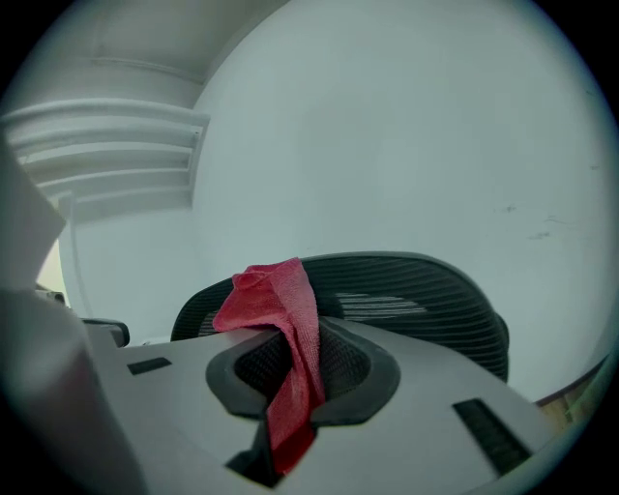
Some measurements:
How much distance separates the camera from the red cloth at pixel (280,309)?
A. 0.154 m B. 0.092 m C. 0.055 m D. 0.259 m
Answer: B
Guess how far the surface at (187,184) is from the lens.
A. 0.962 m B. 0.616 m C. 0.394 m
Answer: A
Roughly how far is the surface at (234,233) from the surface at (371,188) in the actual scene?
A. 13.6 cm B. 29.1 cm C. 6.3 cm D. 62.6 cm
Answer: D
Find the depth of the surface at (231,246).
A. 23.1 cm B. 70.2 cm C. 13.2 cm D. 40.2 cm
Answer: B
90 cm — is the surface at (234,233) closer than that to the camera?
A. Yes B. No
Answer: A
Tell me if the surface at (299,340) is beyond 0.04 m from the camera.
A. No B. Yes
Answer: B
